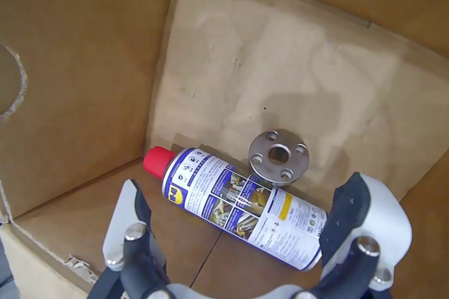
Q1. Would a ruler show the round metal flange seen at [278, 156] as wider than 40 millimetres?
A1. yes

